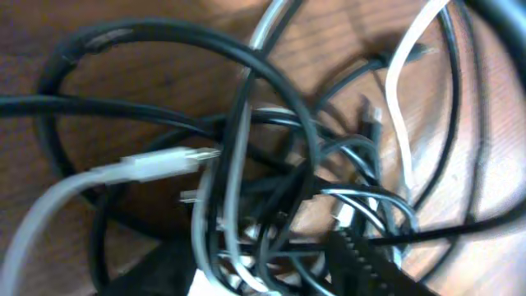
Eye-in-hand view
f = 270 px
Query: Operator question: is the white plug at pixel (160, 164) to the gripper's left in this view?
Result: yes
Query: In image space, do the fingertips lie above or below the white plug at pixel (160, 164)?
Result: below
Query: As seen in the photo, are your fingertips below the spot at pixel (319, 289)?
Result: no
